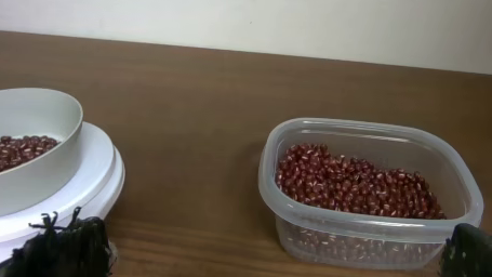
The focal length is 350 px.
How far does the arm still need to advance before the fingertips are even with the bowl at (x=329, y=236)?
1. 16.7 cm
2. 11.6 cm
2.
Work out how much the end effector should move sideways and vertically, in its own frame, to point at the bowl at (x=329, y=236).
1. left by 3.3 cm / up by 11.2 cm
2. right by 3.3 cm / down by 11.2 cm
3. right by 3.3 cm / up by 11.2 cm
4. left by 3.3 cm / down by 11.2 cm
2.
